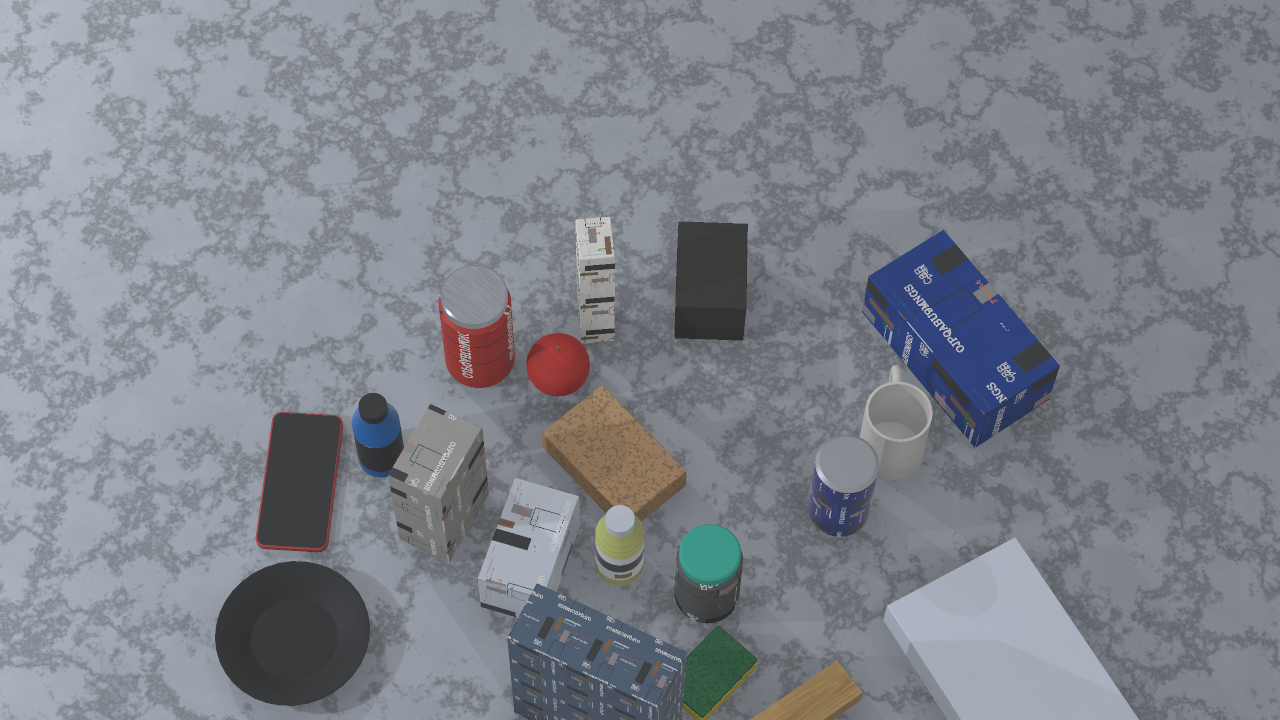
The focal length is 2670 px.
What distance separates the box @ 595,279 from the camera (m)? Roughly is fine. 2.8
Not the pixel distance, the real one: how far is the box @ 595,279 from the phone @ 299,482 (m)? Roughly is fine. 0.4
What depth does the camera see the surface at 621,694 at (m)? Roughly is fine. 2.5
